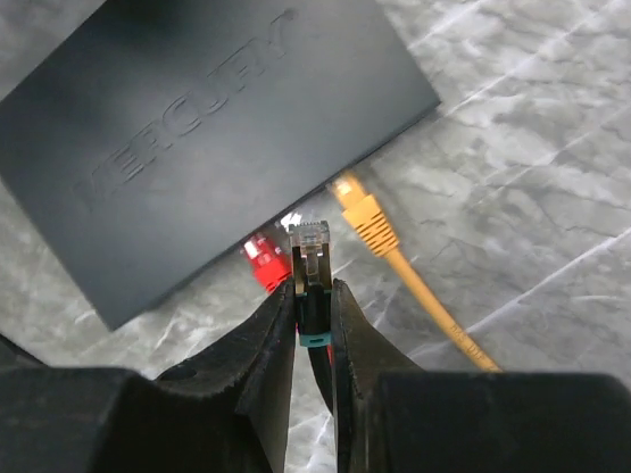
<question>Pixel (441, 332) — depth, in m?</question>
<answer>Pixel (441, 332) sits about 0.186 metres away.</answer>
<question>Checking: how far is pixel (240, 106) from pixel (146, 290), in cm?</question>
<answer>~8.2 centimetres</answer>
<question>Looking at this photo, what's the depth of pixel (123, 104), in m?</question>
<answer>Somewhere near 0.168 metres.</answer>
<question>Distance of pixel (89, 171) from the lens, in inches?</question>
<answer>6.9 inches, roughly.</answer>
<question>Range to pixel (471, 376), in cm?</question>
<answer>Approximately 3.4 centimetres.</answer>
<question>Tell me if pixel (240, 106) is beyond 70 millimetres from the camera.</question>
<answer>yes</answer>
